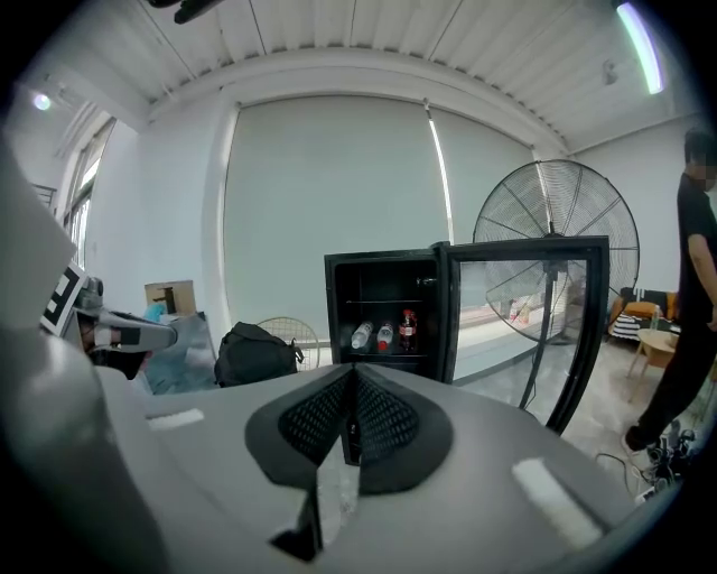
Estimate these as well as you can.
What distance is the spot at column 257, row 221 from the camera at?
1096 mm
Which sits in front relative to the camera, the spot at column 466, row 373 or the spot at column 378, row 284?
The spot at column 378, row 284
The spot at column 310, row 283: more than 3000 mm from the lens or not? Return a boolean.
False
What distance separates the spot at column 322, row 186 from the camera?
1111 mm
